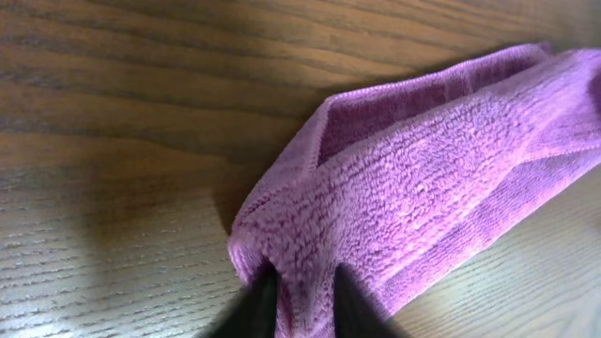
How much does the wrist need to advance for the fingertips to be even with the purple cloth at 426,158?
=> 1.7 inches
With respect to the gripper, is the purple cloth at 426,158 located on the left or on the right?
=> right
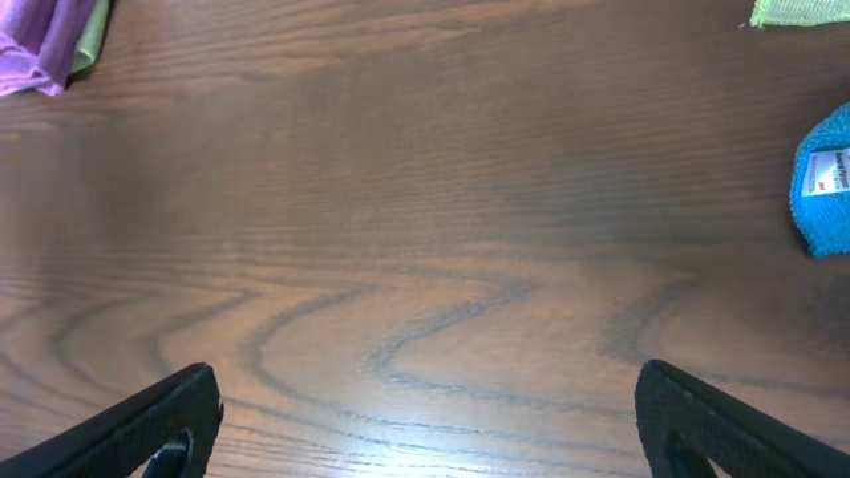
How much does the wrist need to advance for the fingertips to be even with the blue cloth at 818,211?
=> 4.7 inches
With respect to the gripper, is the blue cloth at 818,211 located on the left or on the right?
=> right
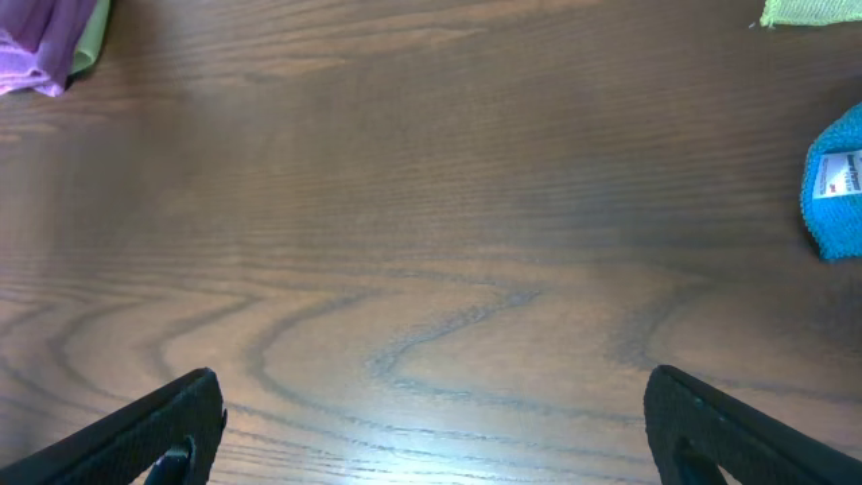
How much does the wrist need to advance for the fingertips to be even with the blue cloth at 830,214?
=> 4.7 inches
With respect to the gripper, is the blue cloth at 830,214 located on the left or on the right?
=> right
